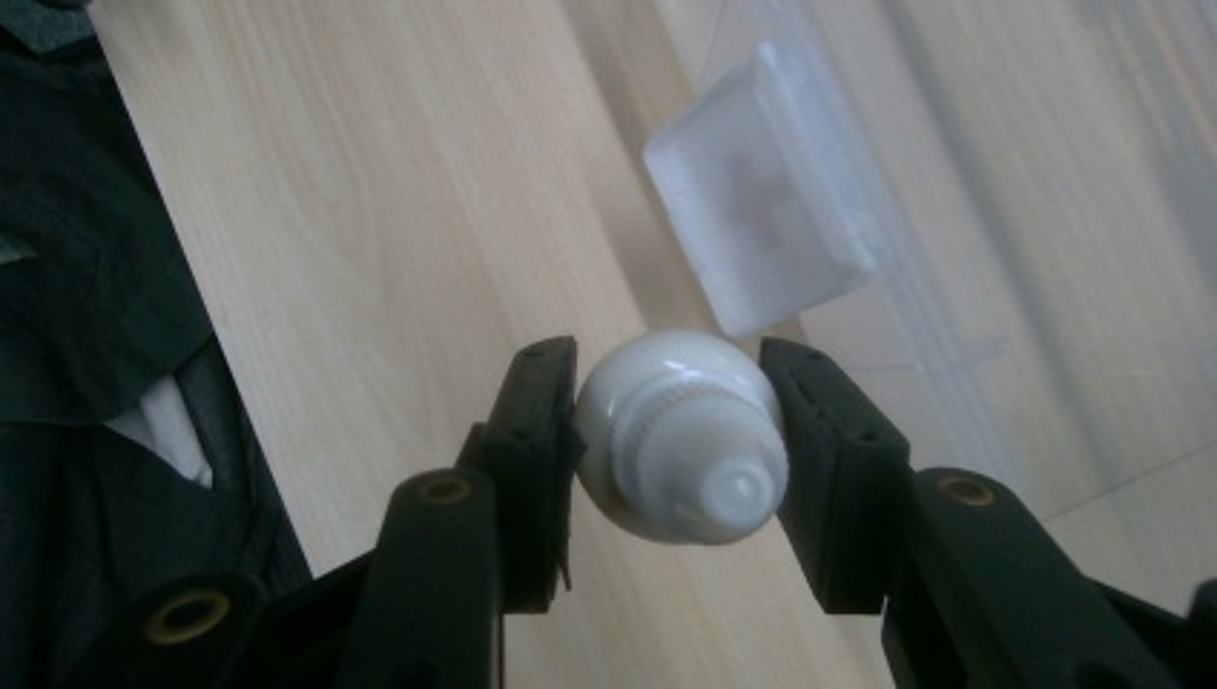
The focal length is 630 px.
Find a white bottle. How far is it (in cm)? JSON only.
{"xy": [678, 414], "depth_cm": 7.8}
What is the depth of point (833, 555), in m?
0.077
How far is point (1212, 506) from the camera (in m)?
0.252
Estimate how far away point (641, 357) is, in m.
0.089
